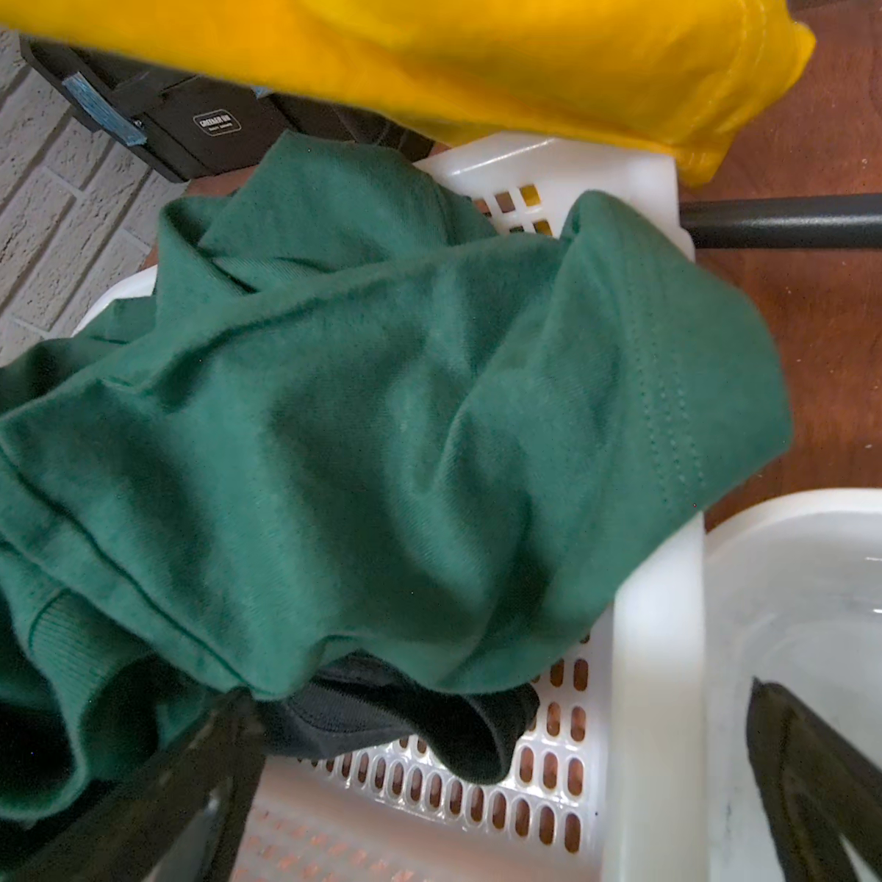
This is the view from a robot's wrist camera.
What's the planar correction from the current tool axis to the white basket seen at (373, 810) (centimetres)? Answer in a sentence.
To center the white basket seen at (373, 810) on the tool axis, the gripper moves 5.6 centimetres to the left and 13.0 centimetres down.
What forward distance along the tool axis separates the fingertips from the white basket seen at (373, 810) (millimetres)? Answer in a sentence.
To be level with the white basket seen at (373, 810), the gripper must still advance 53 millimetres.
